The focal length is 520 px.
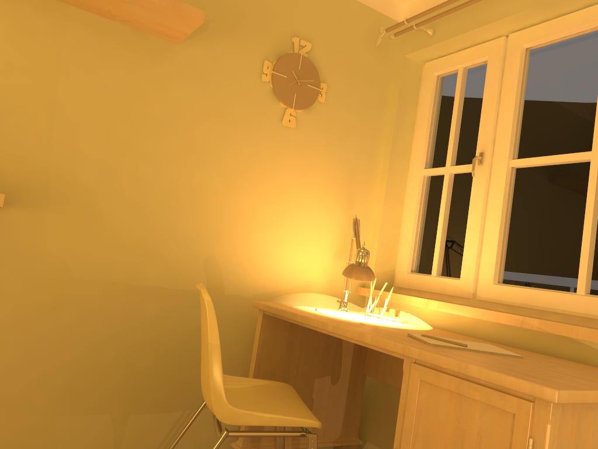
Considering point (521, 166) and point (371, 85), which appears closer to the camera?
point (521, 166)

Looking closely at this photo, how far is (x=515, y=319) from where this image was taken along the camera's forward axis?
6.29ft

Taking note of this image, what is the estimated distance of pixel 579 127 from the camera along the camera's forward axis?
2.05 metres

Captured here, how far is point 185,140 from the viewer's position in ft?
7.23

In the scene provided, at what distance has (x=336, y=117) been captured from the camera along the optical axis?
262 centimetres

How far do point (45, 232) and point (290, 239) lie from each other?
1.06 meters

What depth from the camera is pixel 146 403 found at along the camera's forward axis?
6.98 feet

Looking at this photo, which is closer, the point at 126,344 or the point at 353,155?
the point at 126,344

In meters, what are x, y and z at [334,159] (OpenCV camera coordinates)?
(0.18, -0.33, 2.62)

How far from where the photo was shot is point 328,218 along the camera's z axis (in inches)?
102

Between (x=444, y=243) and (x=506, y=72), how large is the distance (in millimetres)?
836

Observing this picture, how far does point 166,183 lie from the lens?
2.16 meters

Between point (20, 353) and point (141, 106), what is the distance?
1.04 meters

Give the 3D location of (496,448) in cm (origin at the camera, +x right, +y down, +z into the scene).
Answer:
(46, 52, 120)

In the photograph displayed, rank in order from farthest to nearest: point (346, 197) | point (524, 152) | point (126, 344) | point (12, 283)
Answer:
point (346, 197), point (524, 152), point (126, 344), point (12, 283)

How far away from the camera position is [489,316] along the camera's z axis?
201cm

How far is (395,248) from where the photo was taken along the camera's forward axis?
2.78m

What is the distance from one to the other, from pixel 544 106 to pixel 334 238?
112cm

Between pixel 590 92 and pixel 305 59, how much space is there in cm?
123

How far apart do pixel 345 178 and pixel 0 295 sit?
1.61 m

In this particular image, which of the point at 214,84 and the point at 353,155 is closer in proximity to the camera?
the point at 214,84

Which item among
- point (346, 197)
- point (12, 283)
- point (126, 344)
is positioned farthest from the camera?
point (346, 197)

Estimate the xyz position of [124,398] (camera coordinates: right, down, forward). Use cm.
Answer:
(-70, 70, 208)
